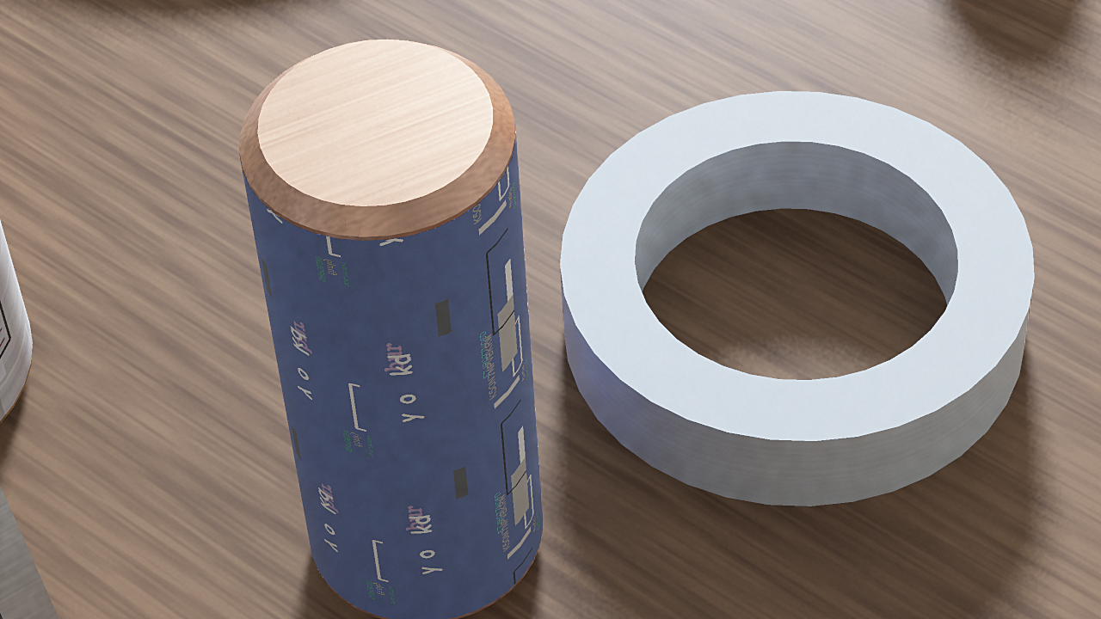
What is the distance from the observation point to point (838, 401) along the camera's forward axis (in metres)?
0.603

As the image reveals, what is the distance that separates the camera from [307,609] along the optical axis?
60.1cm

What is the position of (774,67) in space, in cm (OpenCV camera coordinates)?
(5.9, -6.4, 70.9)

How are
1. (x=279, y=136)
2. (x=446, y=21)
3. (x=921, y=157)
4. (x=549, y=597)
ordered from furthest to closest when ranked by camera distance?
(x=446, y=21), (x=921, y=157), (x=549, y=597), (x=279, y=136)

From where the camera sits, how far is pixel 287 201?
501 mm

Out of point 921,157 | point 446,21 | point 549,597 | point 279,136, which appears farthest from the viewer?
point 446,21

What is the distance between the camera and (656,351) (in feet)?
2.017

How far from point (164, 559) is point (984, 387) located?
0.625ft

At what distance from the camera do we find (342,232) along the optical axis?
1.633ft

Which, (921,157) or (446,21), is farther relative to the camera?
(446,21)

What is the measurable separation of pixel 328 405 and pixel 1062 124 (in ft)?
0.793

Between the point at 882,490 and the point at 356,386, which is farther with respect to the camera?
the point at 882,490

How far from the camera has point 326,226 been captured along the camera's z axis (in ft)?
1.635

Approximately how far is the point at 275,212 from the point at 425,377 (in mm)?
49

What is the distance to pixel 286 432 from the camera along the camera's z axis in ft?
2.081

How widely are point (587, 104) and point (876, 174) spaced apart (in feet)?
0.285

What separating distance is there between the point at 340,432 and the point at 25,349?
0.126 meters

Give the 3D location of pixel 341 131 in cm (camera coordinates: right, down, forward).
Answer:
(-4.0, -3.4, 51.0)

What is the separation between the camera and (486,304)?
52.4 cm

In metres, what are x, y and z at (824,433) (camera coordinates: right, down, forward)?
(0.061, 0.028, 0.597)

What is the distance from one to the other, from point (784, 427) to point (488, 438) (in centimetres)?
7.9

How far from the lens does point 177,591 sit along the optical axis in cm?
60.5
